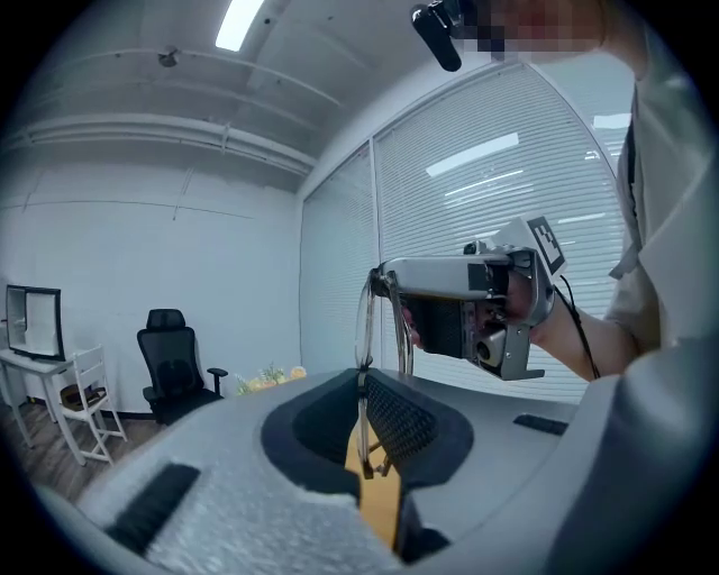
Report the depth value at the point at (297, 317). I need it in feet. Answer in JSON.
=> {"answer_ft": 5.9}
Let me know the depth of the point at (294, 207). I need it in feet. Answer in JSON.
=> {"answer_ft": 6.3}
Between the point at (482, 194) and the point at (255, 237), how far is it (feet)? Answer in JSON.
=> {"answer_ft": 6.5}
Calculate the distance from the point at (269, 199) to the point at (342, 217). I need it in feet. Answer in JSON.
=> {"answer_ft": 3.9}
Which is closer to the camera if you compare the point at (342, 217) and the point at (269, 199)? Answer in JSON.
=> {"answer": "point at (342, 217)"}
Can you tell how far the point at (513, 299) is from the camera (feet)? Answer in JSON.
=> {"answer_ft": 0.4}
